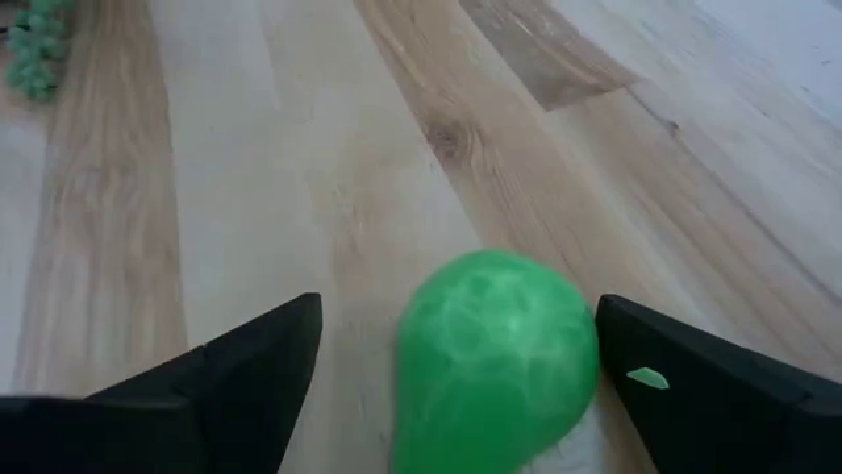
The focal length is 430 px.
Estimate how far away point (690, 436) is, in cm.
7.5
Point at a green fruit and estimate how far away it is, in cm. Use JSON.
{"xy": [497, 354], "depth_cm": 8.8}
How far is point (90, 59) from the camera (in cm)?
19.1
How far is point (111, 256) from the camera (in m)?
0.135
